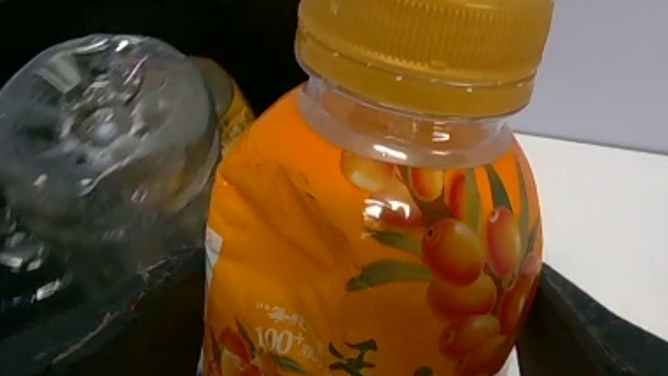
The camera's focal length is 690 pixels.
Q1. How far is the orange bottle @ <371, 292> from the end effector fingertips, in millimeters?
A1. Around 45 millimeters.

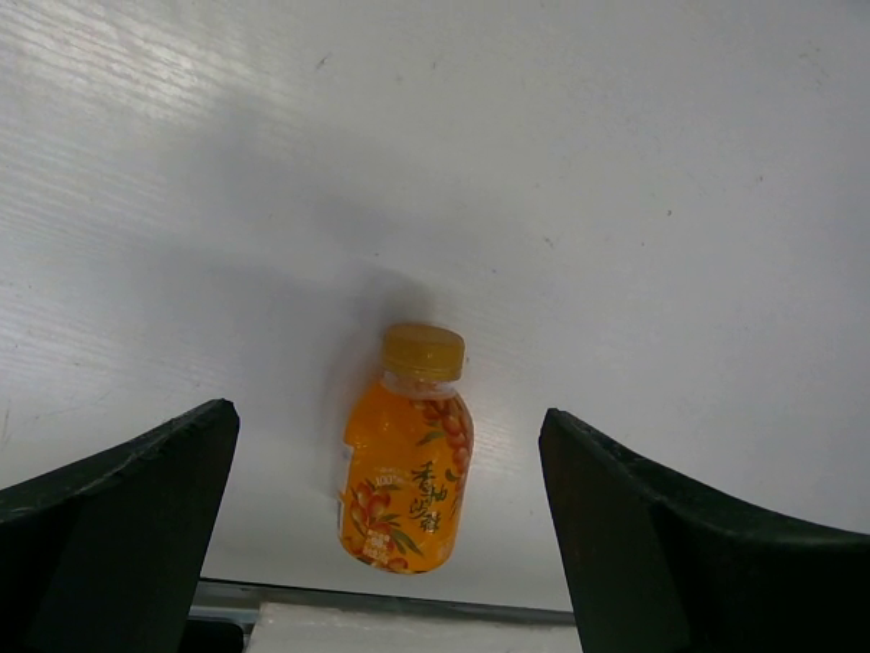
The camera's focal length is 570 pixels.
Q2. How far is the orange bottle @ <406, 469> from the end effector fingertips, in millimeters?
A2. Around 119 millimeters.

